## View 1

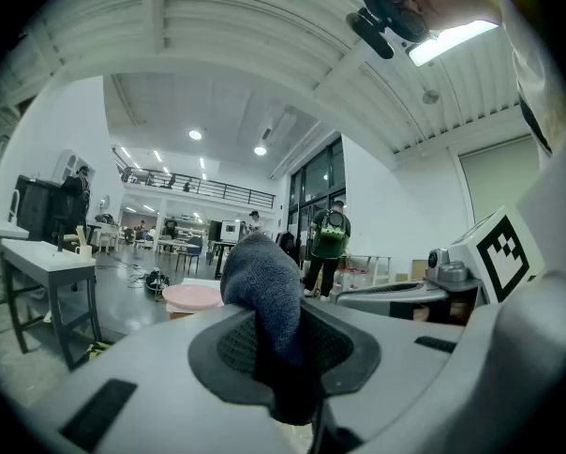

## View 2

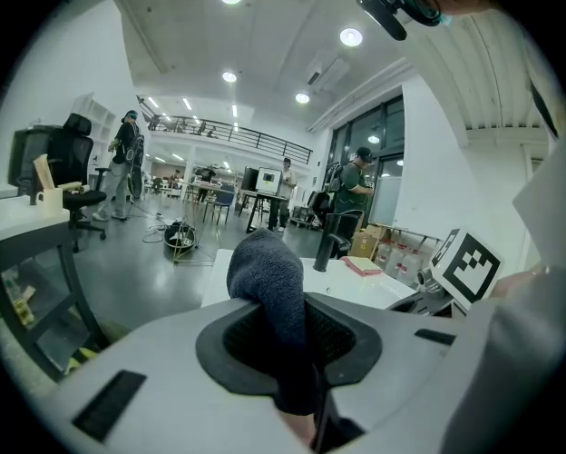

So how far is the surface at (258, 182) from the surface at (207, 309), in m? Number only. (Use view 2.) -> 2.50
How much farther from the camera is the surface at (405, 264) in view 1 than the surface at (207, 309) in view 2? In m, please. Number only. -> 1.84
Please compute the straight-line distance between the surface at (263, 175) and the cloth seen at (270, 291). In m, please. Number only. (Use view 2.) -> 2.50
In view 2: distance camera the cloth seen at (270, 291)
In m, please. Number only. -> 0.09
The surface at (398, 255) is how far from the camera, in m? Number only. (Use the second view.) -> 1.74
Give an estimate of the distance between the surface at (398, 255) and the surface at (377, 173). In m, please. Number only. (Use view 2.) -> 2.48
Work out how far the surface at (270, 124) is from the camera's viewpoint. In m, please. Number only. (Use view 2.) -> 4.97
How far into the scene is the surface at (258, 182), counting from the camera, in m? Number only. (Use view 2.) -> 2.39
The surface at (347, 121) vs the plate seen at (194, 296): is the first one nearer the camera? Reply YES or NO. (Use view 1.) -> NO
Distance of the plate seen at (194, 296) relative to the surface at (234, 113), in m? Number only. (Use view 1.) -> 5.32
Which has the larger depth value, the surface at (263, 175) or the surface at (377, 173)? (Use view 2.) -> surface at (377, 173)
